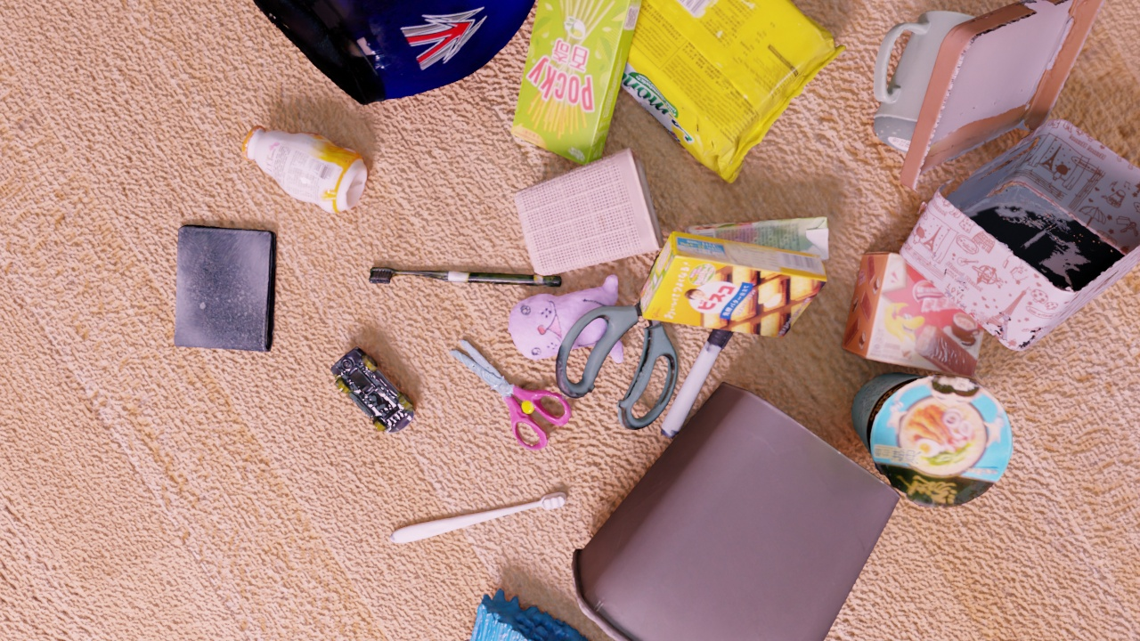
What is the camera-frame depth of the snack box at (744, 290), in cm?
71.6
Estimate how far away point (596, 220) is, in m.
0.685
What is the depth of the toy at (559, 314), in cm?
76.5
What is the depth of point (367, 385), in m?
0.768
